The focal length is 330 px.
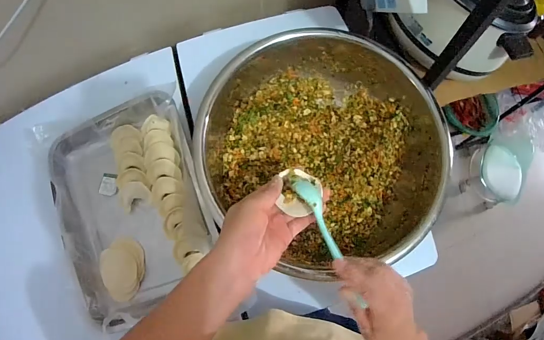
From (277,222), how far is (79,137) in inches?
15.50

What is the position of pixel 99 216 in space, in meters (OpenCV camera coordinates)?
(-0.301, 0.080, 0.506)

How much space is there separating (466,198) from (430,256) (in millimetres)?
1097

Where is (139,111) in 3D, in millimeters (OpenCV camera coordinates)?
(-226, -101, 518)

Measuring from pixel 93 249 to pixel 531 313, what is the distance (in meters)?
1.639

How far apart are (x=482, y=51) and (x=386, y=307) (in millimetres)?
428

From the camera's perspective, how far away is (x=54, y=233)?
1.479ft

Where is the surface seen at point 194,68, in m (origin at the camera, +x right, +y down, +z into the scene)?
(-0.144, -0.189, 0.570)

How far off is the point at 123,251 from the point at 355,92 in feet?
1.545

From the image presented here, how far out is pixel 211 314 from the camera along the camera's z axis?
0.300 meters

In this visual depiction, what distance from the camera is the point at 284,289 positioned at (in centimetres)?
47.1

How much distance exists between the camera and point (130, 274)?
0.468m

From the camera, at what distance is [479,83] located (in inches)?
22.49

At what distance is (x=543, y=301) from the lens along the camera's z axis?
1069 mm

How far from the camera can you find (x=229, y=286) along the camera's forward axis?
0.994 ft

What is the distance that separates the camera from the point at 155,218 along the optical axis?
499 millimetres

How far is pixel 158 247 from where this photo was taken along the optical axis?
48.7 centimetres
